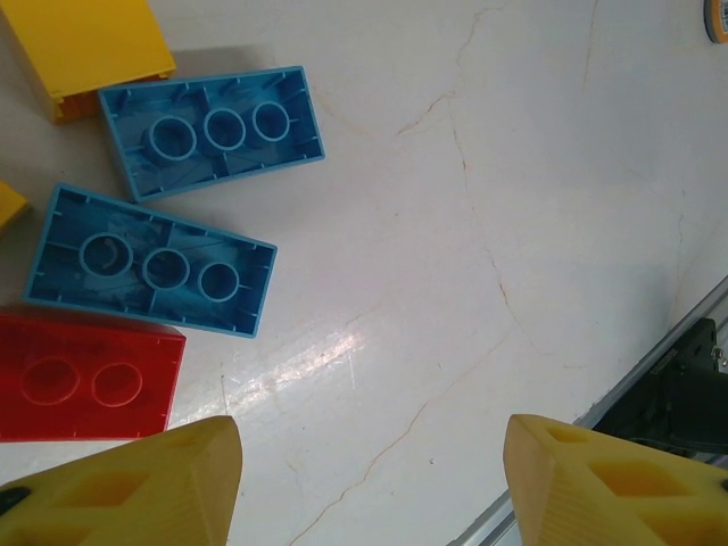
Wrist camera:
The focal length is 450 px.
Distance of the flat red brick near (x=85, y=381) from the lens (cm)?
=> It's about 12.2 cm away.
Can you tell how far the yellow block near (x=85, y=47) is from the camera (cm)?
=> It's roughly 10.9 cm from the lens.
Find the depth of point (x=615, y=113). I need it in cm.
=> Approximately 31.1 cm.
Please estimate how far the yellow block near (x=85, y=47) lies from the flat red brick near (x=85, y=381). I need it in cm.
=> That's roughly 8.7 cm.
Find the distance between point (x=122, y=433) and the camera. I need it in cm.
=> Roughly 12.7 cm from the viewpoint.
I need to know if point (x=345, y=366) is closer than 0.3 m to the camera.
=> yes
